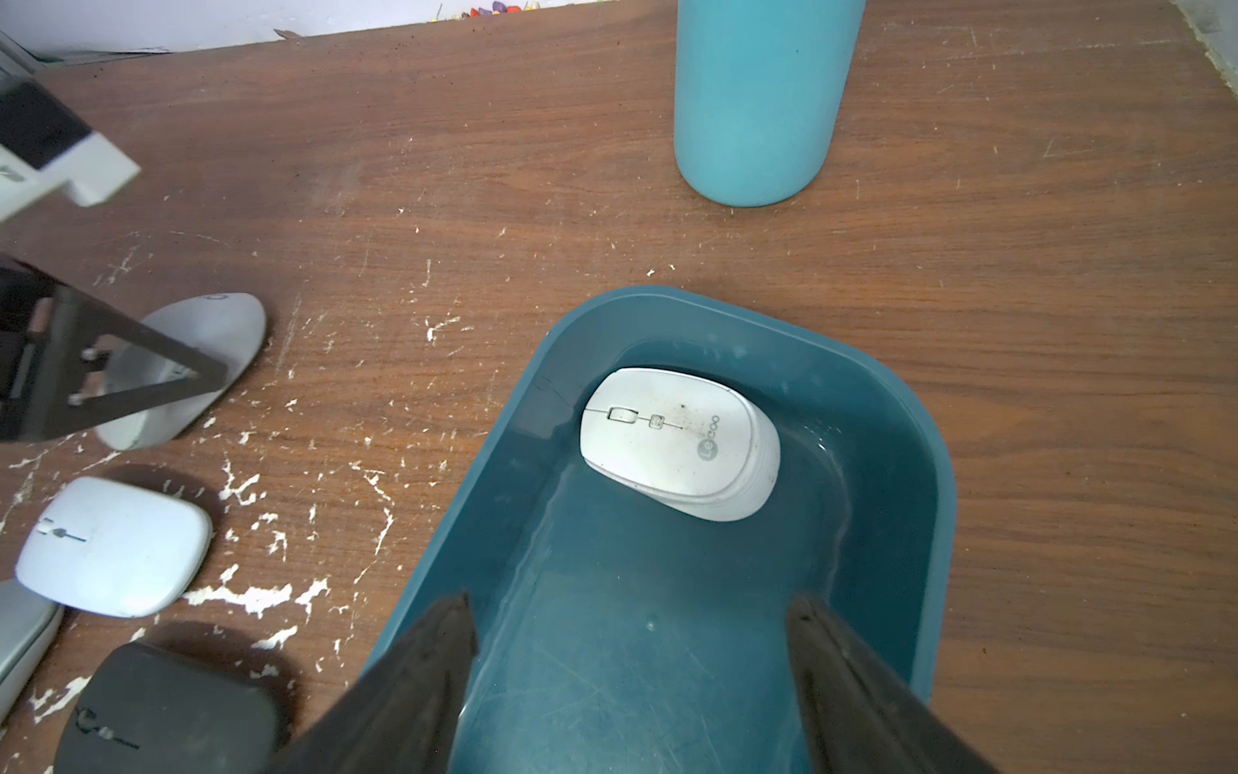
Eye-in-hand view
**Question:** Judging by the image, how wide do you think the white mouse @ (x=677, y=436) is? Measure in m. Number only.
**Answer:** 0.057

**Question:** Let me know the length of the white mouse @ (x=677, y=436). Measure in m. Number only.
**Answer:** 0.096

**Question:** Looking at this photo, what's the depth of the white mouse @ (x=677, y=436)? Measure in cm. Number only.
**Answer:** 19.8

